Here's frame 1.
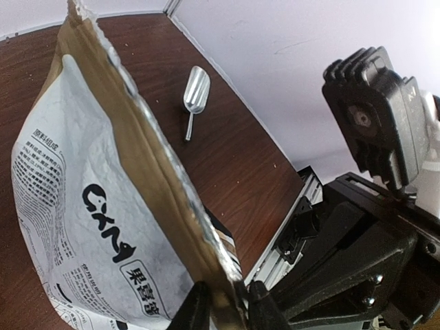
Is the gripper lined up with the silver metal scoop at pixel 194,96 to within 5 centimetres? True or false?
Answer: false
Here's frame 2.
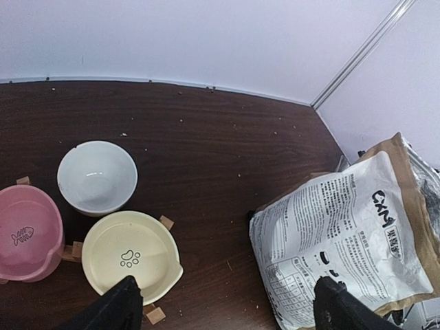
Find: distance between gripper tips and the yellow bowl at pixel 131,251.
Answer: 24.1 centimetres from the fingertips.
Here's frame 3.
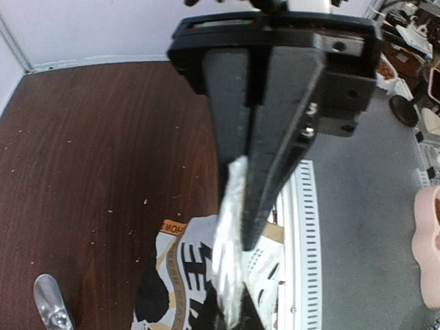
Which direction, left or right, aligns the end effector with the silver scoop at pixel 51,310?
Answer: For the silver scoop at pixel 51,310, it's left.
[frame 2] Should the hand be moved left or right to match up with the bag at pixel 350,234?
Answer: From what I can see, right.
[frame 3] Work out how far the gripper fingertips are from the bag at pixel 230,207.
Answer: It's 4.1 centimetres.
